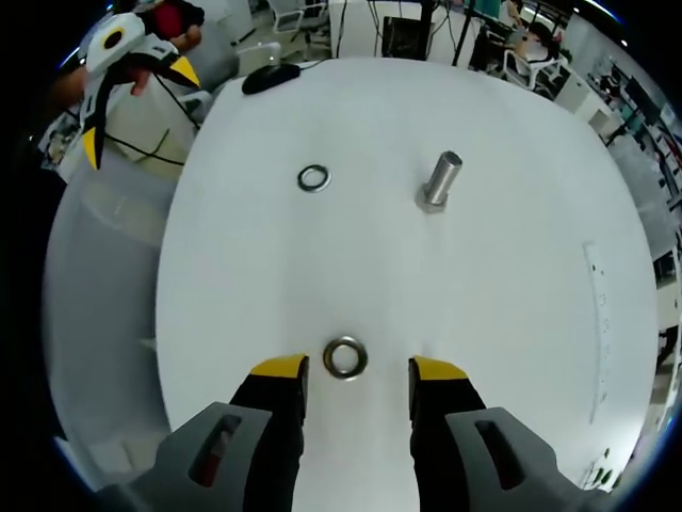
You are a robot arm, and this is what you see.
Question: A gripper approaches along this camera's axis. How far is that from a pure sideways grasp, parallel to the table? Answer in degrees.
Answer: 71°

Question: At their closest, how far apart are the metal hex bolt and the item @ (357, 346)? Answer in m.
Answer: 0.132 meters

